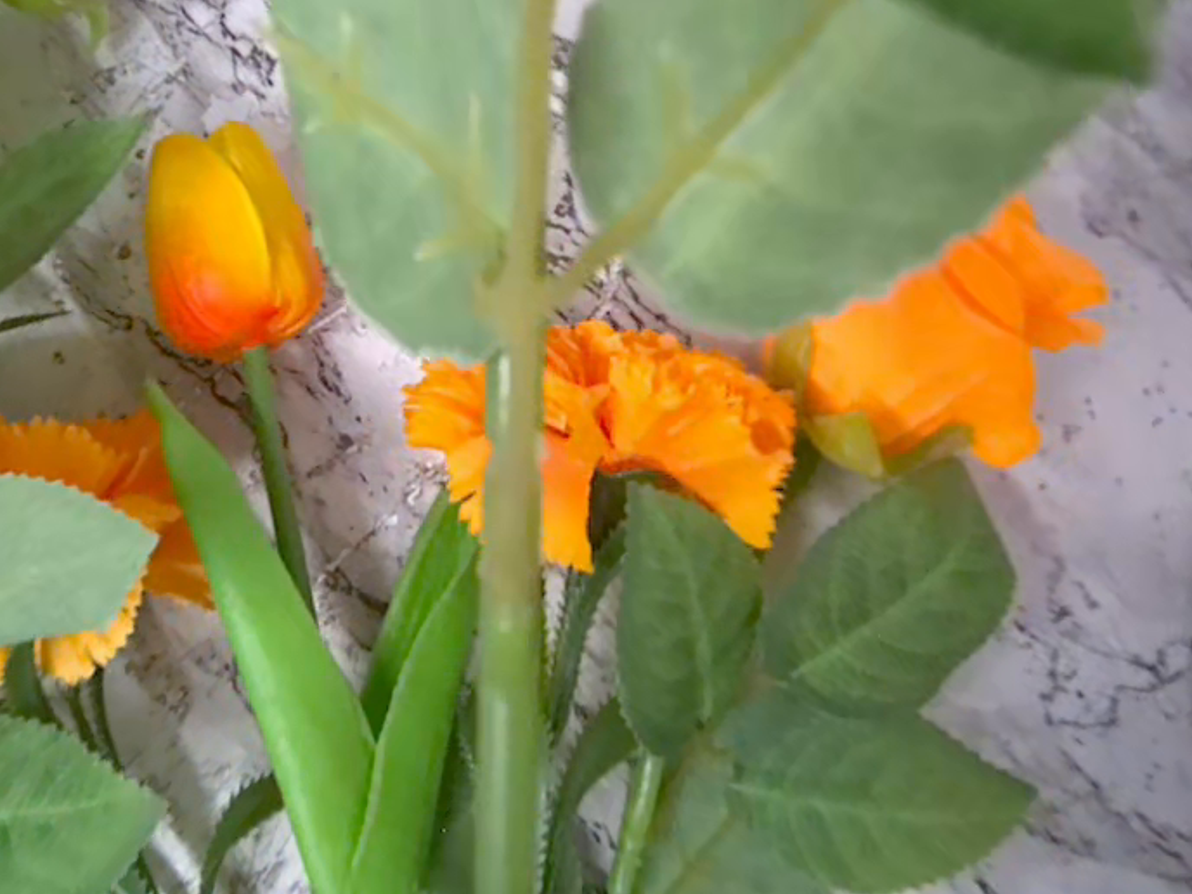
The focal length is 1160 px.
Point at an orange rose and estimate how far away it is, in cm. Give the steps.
Position in the image: (915, 361)
Edges: (867, 423), (1102, 279)
Apparent size = sqrt((1102 - 867)**2 + (423 - 279)**2) = 276 px
Physical size ~ 4.6 cm
Distance = focal length * physical size / apparent size = 1160 * 4.6 / 276 = 19.3 cm
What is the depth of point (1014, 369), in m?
0.198
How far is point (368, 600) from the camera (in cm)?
23.3
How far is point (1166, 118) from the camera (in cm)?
26.5
